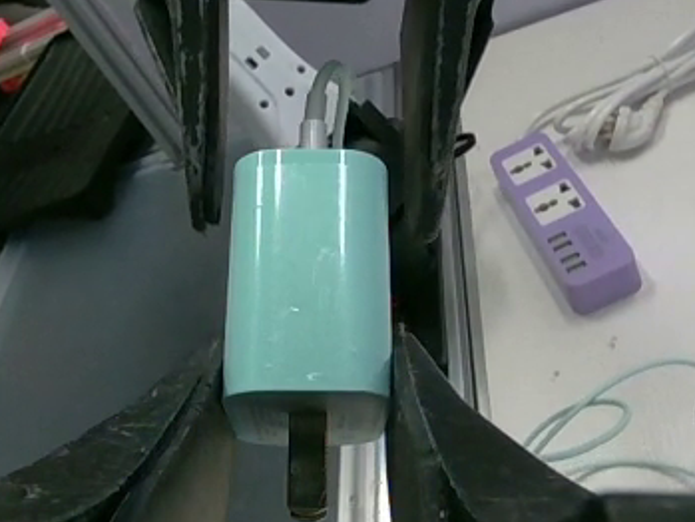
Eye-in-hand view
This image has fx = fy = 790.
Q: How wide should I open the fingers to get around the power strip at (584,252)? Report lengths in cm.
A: 5.2
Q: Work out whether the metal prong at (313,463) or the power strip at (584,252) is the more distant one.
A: power strip
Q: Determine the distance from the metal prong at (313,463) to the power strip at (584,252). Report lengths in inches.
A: 18.2
